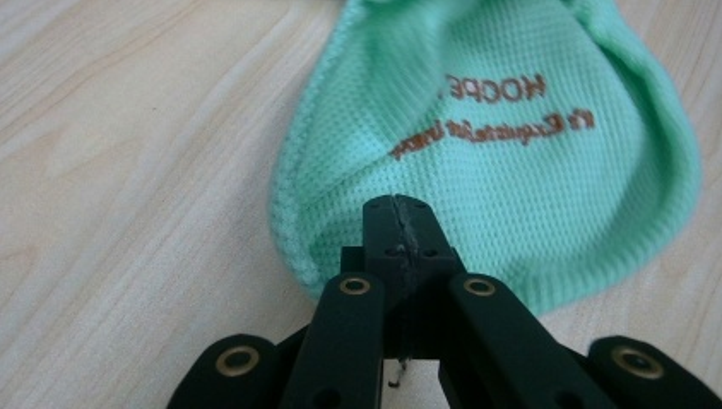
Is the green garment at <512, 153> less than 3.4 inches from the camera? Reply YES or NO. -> NO.
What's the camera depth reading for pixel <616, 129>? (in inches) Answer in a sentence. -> It's roughly 4.5 inches from the lens.
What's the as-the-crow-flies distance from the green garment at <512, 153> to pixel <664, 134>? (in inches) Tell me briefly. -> roughly 2.4 inches
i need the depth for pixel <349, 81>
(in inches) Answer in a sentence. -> It's about 4.4 inches away.
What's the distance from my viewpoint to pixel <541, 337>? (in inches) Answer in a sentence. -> Its depth is about 2.3 inches.
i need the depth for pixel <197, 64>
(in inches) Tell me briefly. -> Roughly 5.0 inches.
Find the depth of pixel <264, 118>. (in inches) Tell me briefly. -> Depth: 4.9 inches.
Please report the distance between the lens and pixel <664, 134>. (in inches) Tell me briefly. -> 4.8 inches or so.
